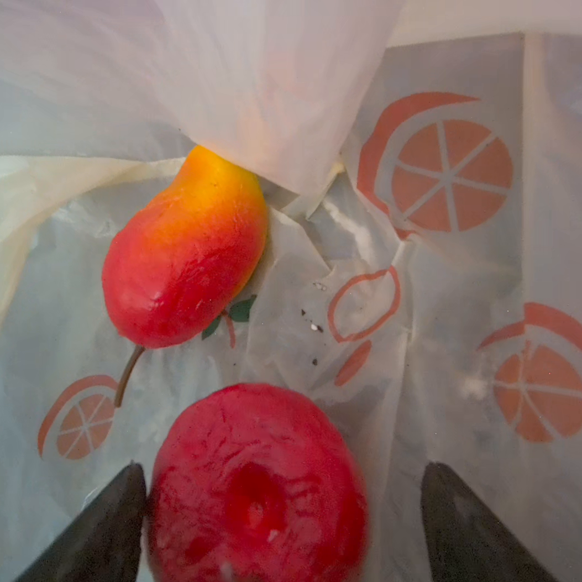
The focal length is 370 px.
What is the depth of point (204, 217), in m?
0.138
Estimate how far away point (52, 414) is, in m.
0.181
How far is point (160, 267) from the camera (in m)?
0.132
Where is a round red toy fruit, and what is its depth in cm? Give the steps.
Location: (259, 504)
Edges: (151, 487), (363, 487)
Apparent size = 363 - 151 = 212 px
True size ≈ 5.2 cm
Depth = focal length × true size / apparent size = 370 × 5.2 / 212 = 9.1 cm
